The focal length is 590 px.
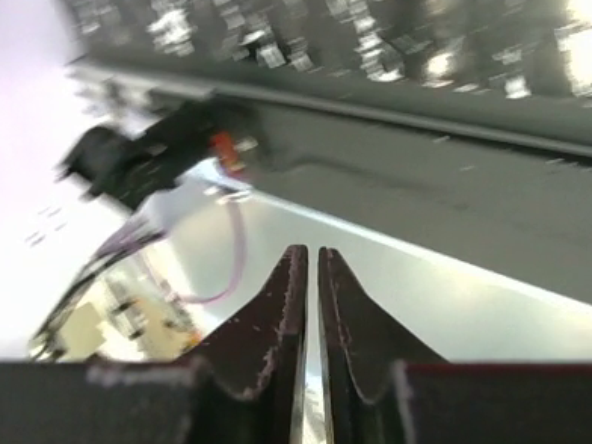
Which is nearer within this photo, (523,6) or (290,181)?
(523,6)

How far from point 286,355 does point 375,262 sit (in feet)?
1.693

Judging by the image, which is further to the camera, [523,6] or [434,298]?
[434,298]

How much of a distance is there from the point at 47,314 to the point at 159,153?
18.9cm

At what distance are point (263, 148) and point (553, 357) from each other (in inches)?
13.13

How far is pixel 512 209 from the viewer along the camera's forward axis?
424mm

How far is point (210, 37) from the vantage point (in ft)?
1.849

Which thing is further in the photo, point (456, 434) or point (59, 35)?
point (59, 35)

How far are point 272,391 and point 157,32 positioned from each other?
624mm

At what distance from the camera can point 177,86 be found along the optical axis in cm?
65.8

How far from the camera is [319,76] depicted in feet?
1.601

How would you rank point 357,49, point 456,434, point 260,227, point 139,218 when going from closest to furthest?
1. point 456,434
2. point 357,49
3. point 260,227
4. point 139,218

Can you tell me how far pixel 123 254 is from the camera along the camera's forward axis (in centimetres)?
100.9

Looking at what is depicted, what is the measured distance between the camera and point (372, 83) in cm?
45.2

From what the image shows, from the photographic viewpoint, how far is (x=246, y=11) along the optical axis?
0.503 meters

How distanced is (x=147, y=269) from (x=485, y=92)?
0.918m

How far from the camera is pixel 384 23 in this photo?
15.97 inches

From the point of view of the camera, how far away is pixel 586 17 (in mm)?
307

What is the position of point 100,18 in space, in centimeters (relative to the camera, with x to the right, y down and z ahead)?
(-23.4, -24.4, 69.9)

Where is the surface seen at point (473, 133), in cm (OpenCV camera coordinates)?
(12.6, -6.3, 41.1)

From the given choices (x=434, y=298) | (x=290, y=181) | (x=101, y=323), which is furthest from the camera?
(x=101, y=323)

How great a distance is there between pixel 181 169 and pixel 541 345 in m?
0.384

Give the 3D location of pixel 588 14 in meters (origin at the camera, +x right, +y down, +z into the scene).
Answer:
(0.159, -0.112, 0.305)
